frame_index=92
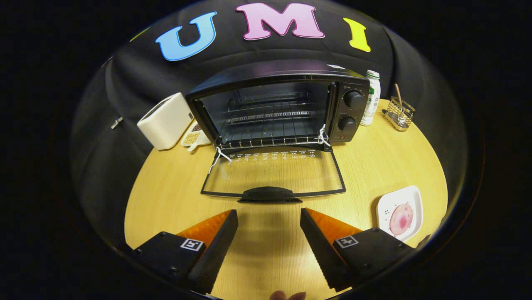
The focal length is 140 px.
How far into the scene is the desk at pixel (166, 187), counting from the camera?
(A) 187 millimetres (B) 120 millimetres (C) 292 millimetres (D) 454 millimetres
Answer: C
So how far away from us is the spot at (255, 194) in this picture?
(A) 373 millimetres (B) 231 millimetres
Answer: B
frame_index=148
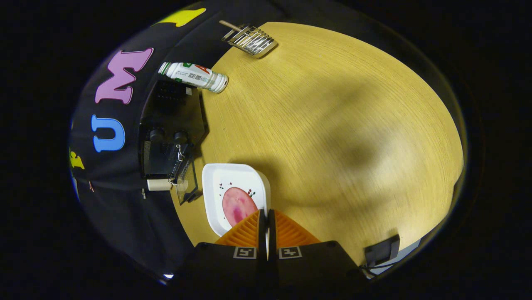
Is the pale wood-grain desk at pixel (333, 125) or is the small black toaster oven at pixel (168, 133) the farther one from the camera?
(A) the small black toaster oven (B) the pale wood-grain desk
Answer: A
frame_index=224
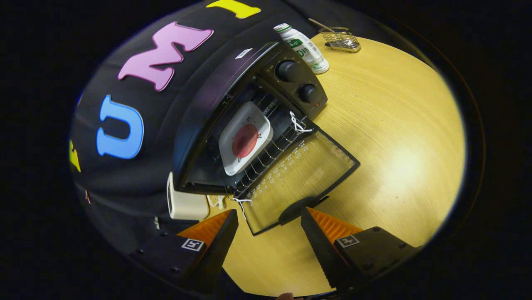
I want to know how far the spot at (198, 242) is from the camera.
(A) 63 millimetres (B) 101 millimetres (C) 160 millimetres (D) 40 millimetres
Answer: A
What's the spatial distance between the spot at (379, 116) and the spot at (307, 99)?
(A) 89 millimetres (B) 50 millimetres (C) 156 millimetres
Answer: C
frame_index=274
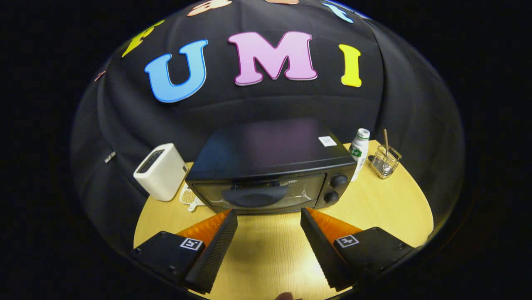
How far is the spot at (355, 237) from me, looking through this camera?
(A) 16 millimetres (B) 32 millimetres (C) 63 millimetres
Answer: C
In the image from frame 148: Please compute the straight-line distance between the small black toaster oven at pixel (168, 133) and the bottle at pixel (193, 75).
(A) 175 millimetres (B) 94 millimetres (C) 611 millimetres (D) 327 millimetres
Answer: A
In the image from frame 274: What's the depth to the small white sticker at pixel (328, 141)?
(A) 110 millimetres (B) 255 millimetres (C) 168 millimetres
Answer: B
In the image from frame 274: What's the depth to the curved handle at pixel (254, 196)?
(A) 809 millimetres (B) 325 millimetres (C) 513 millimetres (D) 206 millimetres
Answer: D
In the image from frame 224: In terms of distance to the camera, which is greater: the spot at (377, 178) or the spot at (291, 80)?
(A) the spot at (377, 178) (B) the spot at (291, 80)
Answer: A
